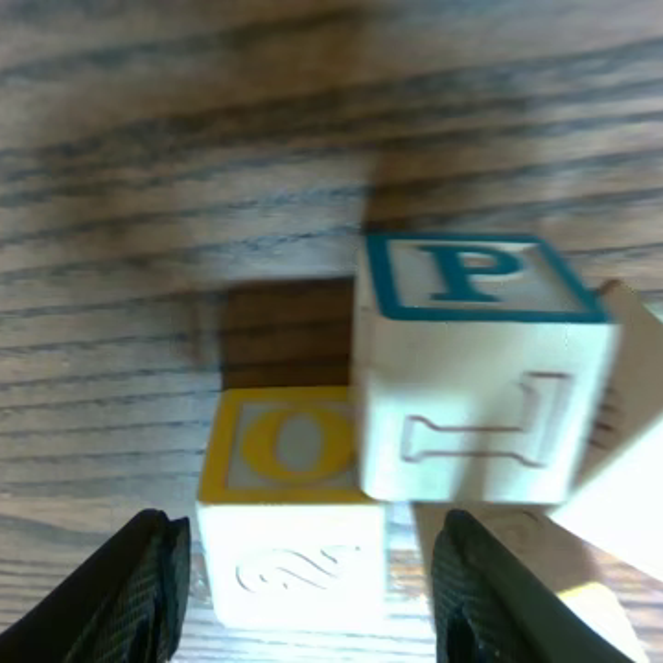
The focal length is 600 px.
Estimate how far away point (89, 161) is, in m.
0.095
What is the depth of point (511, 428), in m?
0.080
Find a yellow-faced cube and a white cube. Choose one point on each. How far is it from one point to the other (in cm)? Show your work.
Yellow-faced cube: pixel (290, 518), depth ≈ 9.0 cm
White cube: pixel (485, 334), depth ≈ 7.3 cm
Difference in the image plane ≈ 3.6 cm
Depth difference = 9.0 - 7.3 = 1.7 cm
Total distance = √(difference in the image plane² + depth difference²) = √(3.6² + 1.7²) = 4.0 cm
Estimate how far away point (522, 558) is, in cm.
10.5
